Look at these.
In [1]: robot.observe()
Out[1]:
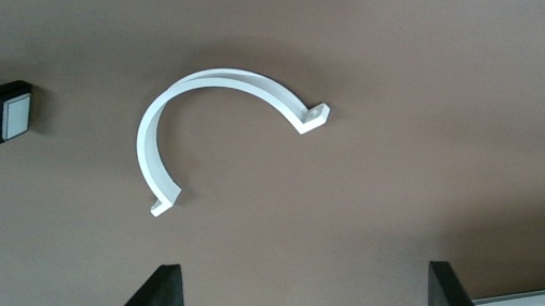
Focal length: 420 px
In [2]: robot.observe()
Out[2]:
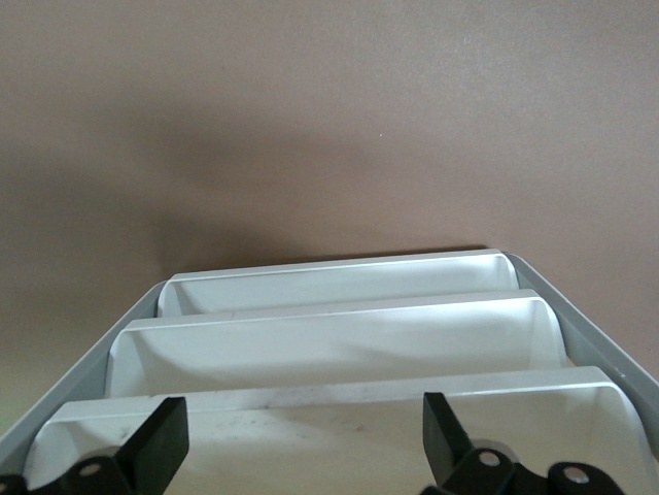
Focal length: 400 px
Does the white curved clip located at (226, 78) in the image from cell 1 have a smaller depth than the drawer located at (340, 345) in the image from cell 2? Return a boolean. False
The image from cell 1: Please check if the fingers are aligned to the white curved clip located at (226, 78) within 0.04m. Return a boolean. False
